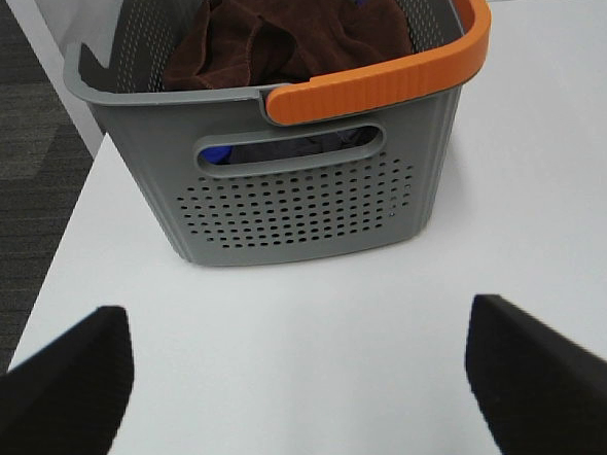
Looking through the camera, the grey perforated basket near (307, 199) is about 36.2 centimetres away.
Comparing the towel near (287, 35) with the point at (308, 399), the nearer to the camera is the point at (308, 399).
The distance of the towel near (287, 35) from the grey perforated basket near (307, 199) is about 18.2 centimetres.
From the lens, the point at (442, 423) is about 34.5 centimetres away.
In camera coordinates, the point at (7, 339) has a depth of 123.3 centimetres.
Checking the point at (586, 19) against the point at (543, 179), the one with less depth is the point at (543, 179).
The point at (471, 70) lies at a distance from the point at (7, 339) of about 129.0 centimetres.
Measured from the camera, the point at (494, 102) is 54.0 centimetres away.
